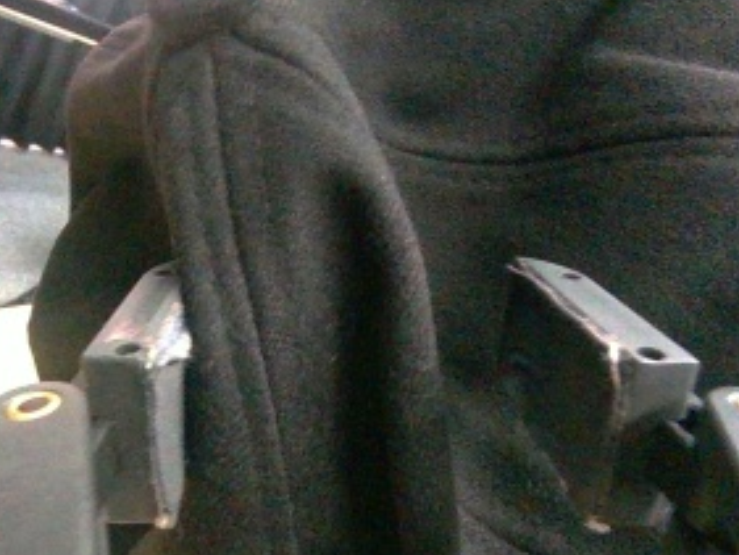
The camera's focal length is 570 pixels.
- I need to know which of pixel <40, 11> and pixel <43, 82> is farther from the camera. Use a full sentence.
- Out of pixel <40, 11> and pixel <43, 82>, the one further from the camera is pixel <43, 82>.
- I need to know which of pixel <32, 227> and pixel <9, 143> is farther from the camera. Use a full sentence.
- Out of pixel <32, 227> and pixel <9, 143>, the one further from the camera is pixel <9, 143>.
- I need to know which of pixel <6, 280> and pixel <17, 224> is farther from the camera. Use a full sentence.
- Out of pixel <6, 280> and pixel <17, 224>, the one further from the camera is pixel <17, 224>.
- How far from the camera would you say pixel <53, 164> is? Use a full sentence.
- The camera sees pixel <53, 164> at a depth of 2.26 m.
